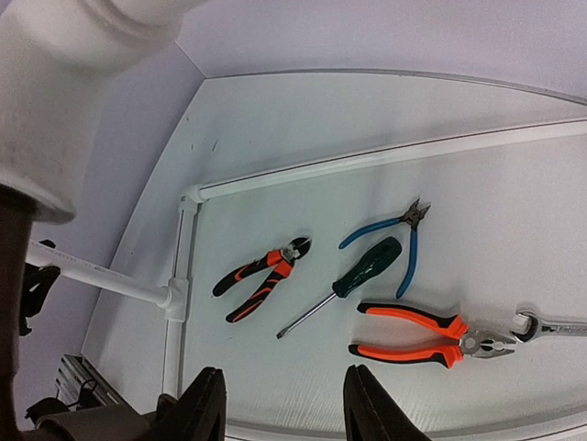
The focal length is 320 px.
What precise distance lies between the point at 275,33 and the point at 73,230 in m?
0.55

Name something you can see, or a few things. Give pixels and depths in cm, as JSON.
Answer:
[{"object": "white fitting", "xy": [47, 110], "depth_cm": 3.9}]

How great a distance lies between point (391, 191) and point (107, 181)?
54.2cm

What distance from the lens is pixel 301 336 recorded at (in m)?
0.39

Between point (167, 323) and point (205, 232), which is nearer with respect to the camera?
point (167, 323)

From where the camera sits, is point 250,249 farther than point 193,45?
No

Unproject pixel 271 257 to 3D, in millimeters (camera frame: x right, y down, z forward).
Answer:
(-21, 50, 432)

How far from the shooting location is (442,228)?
0.37 meters

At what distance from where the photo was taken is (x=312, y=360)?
14.60 inches

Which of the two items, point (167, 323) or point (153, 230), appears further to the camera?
point (153, 230)

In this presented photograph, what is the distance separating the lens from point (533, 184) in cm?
33.0

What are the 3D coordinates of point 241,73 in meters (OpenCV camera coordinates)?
(-0.104, -0.338, 0.663)

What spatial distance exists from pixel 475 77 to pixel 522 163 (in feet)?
0.59

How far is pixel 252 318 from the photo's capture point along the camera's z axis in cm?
42.7

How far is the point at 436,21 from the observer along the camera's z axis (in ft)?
1.22

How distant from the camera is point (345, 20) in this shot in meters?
0.44

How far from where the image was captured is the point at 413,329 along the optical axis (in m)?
0.34

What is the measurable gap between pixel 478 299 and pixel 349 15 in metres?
0.45
